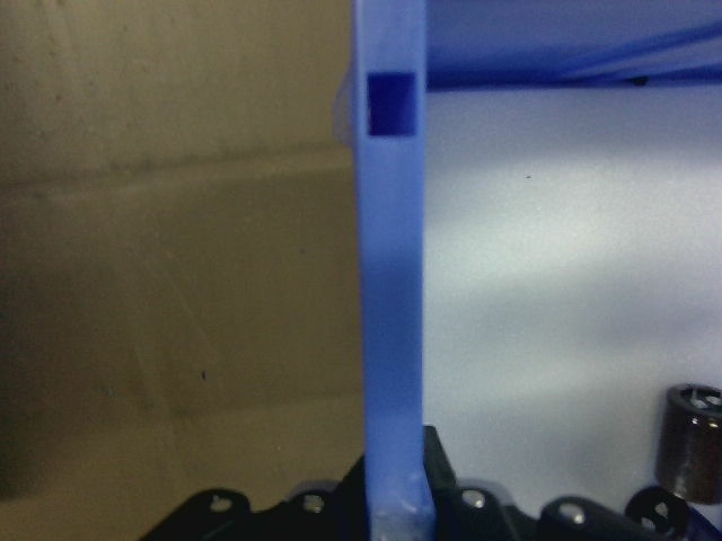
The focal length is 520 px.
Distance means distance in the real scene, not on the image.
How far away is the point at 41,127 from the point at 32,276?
84 millimetres

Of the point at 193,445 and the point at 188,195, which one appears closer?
the point at 188,195

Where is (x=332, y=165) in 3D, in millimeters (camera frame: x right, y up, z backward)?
(-19, 61, -304)

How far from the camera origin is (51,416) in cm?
32.4

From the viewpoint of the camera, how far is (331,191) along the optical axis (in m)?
0.309

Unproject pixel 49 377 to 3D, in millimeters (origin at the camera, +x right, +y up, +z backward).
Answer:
(-193, -65, -317)

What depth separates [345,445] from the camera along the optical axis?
361 mm

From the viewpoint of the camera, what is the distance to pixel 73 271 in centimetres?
30.1

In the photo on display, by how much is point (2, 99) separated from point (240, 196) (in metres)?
0.130

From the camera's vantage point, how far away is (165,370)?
32.6 centimetres

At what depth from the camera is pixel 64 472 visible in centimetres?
33.7

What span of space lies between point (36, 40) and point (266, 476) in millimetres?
294

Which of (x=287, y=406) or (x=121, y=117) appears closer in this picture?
(x=121, y=117)

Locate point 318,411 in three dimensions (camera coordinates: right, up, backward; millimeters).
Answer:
(-32, -96, -351)

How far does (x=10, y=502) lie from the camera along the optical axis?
0.337 meters

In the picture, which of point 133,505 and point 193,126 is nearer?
point 193,126

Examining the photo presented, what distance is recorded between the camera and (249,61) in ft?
0.926

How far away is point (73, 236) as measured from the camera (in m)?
0.295

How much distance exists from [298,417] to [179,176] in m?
0.172

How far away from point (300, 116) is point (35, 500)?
0.302 meters

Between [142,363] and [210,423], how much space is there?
5.9 centimetres
